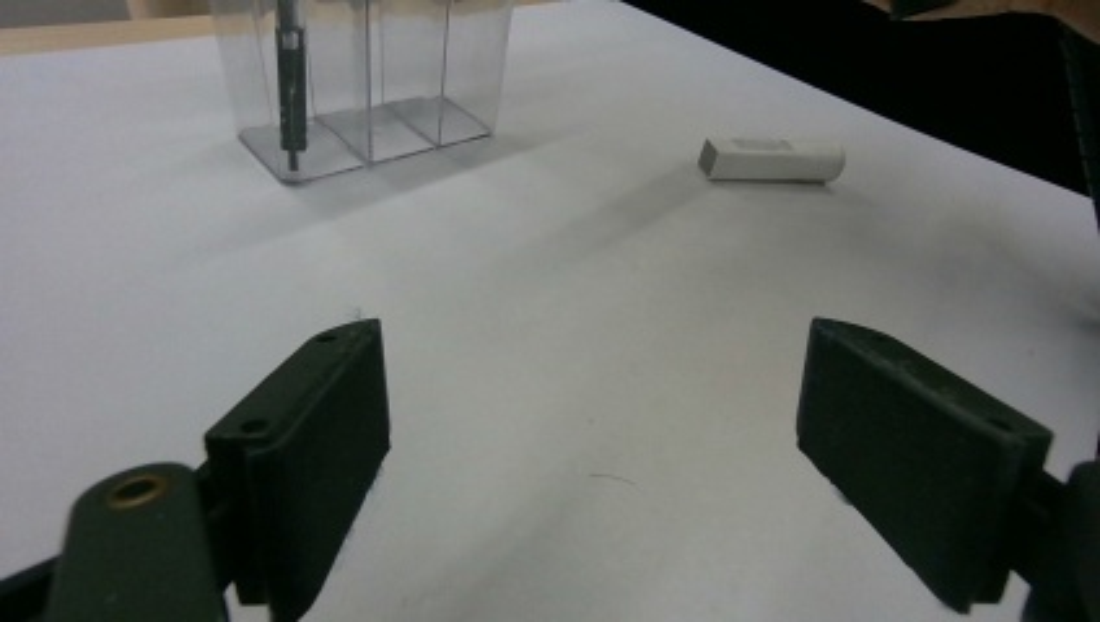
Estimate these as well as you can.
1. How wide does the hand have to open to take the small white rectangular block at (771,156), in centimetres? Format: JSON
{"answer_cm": 2.6}
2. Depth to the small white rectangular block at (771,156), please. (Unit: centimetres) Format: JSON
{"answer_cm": 33.5}
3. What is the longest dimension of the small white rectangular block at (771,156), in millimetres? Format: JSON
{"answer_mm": 93}
